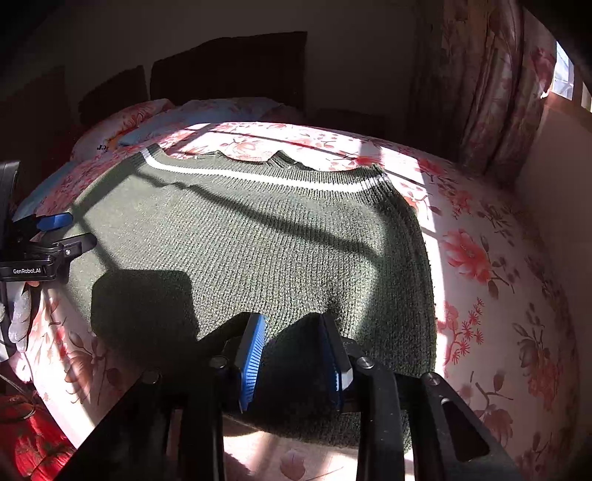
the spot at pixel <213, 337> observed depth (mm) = 121
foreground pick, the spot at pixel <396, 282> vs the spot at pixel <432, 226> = spot at pixel <396, 282>
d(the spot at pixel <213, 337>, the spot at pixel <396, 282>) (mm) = 117
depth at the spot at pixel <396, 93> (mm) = 1127
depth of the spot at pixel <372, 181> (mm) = 209
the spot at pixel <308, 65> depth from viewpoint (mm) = 1188
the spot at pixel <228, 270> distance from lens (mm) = 147
